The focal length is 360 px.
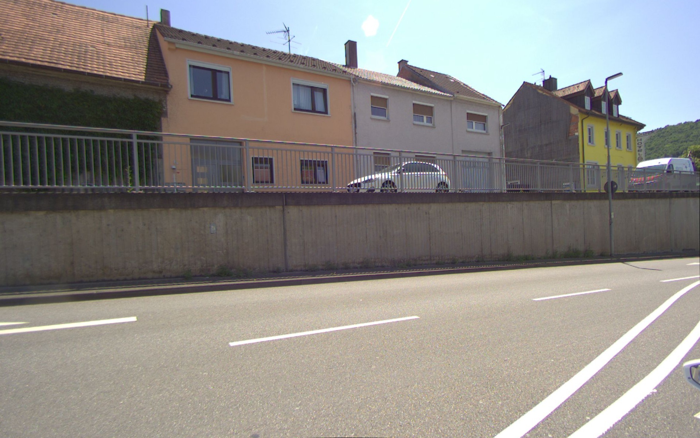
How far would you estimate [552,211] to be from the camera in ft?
51.5

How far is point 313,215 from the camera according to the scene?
389 inches

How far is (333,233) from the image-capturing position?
33.4 feet

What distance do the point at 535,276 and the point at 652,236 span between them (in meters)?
15.9

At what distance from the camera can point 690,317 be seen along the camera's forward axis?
5909 mm

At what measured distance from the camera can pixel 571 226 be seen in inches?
648

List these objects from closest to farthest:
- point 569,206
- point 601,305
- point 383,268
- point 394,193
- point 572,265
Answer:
1. point 601,305
2. point 383,268
3. point 394,193
4. point 572,265
5. point 569,206

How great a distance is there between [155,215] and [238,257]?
2028mm

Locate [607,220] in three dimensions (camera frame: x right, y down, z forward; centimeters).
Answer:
(1287, -7, 1812)

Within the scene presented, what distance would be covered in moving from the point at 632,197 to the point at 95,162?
83.3ft

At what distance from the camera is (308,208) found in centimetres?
984

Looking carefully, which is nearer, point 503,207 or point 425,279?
point 425,279

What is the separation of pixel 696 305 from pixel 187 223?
1063 centimetres

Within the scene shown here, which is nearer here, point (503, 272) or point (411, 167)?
point (503, 272)

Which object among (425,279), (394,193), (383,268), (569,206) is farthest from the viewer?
(569,206)

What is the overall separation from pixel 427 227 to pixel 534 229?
592 cm

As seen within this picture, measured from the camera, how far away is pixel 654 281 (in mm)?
9506

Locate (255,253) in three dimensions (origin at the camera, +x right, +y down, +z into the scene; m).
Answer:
(-2.45, 0.78, 9.08)

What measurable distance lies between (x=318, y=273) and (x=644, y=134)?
1669 inches

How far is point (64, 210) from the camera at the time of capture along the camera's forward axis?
23.5 ft

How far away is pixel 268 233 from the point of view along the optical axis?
30.3 ft

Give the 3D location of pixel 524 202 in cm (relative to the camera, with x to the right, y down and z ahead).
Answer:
(705, -77, 1473)

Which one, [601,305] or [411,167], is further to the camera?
[411,167]
